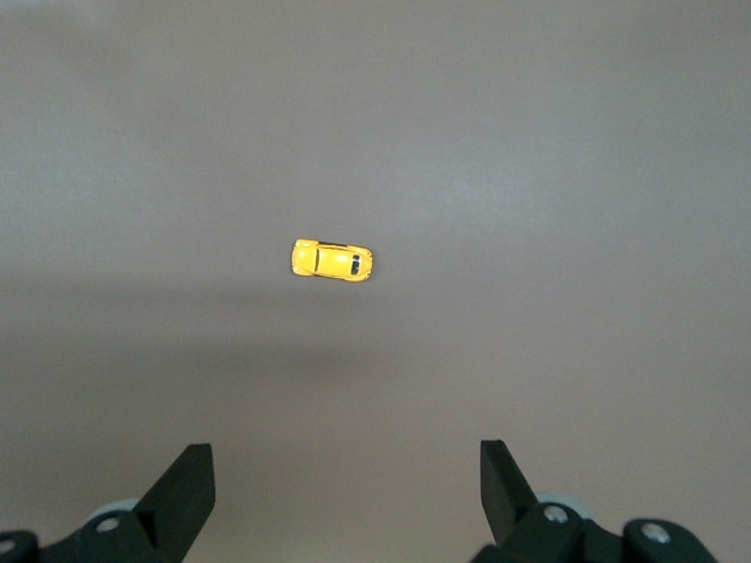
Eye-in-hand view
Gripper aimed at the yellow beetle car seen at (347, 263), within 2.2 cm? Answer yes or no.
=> no
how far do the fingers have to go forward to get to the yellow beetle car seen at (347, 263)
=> 43.3 cm.
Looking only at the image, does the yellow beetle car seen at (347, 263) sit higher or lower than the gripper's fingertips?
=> Higher.
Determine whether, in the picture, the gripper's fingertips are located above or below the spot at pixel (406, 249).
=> Below.
